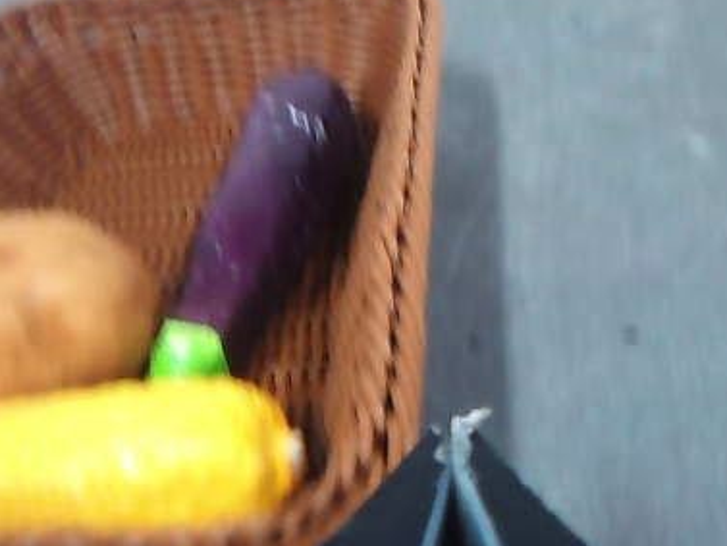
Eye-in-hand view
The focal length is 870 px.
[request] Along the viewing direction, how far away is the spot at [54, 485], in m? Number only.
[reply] 0.21
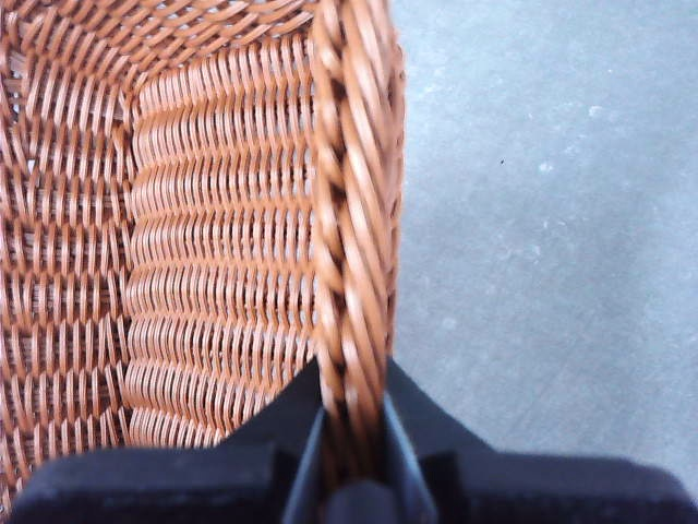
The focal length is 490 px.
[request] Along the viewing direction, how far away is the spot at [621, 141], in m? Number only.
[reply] 0.47
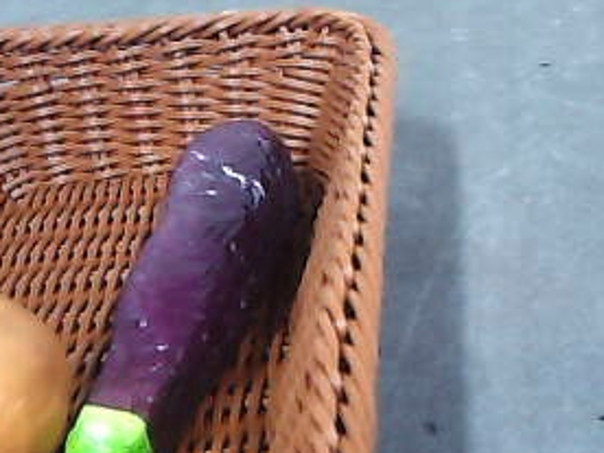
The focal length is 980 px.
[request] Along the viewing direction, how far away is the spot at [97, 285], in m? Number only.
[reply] 0.35
